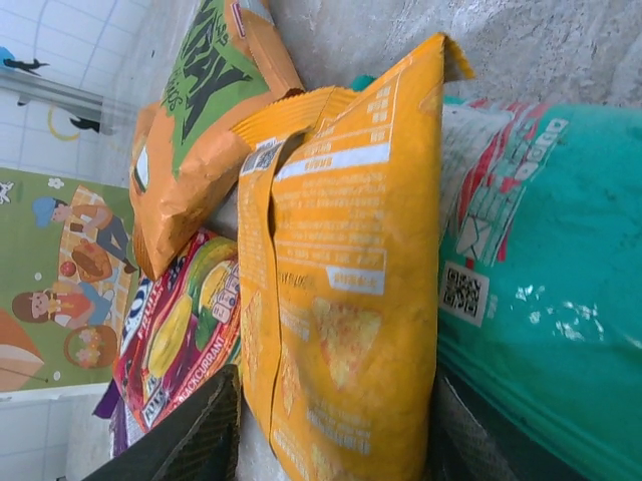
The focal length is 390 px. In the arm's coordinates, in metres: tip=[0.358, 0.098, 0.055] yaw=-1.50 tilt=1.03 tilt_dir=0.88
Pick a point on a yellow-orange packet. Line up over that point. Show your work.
Yellow-orange packet: at (351, 301)
Going straight down, the gripper lands at: (333, 384)
Gap right in the picture ≈ 0.012 m
Gap up in the picture ≈ 0.019 m
Picture right, in the arm's axes = (cos(yaw), sin(yaw)) = (cos(-1.50), sin(-1.50)) = (0.071, -0.997)
Picture up, in the arm's axes = (-sin(yaw), cos(yaw)) = (0.997, 0.071)
Move = gap right × picture right + gap up × picture up = 0.012 × (0.071, -0.997) + 0.019 × (0.997, 0.071) = (0.020, -0.011) m
Goal = tip + move = (0.358, 0.098) + (0.020, -0.011) = (0.378, 0.087) m
Length of the move = √(0.020² + (-0.011)²) = 0.023 m
Lined up already (within 0.02 m)? 0.023 ≥ 0.02, so no
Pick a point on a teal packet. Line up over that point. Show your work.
Teal packet: at (542, 251)
Going straight down, the gripper lands at: (333, 384)
Gap right in the picture ≈ 0.043 m
Gap up in the picture ≈ 0.029 m
Picture right, in the arm's axes = (cos(yaw), sin(yaw)) = (cos(-1.50), sin(-1.50)) = (0.071, -0.997)
Picture up, in the arm's axes = (-sin(yaw), cos(yaw)) = (0.997, 0.071)
Move = gap right × picture right + gap up × picture up = 0.043 × (0.071, -0.997) + 0.029 × (0.997, 0.071) = (0.032, -0.041) m
Goal = tip + move = (0.358, 0.098) + (0.032, -0.041) = (0.390, 0.057) m
Length of the move = √(0.032² + (-0.041)²) = 0.052 m
Lined up already (within 0.02 m)? 0.052 ≥ 0.02, so no
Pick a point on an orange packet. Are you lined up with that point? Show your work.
Orange packet: at (201, 130)
Going straight down, the gripper lands at: (333, 384)
Gap right in the picture ≈ -0.106 m
Gap up in the picture ≈ 0.108 m
Picture right, in the arm's axes = (cos(yaw), sin(yaw)) = (cos(-1.50), sin(-1.50)) = (0.071, -0.997)
Picture up, in the arm's axes = (-sin(yaw), cos(yaw)) = (0.997, 0.071)
Move = gap right × picture right + gap up × picture up = -0.106 × (0.071, -0.997) + 0.108 × (0.997, 0.071) = (0.100, 0.113) m
Goal = tip + move = (0.358, 0.098) + (0.100, 0.113) = (0.458, 0.211) m
Length of the move = √(0.100² + 0.113²) = 0.151 m
Lined up (within 0.02 m)? 0.151 ≥ 0.02, so no
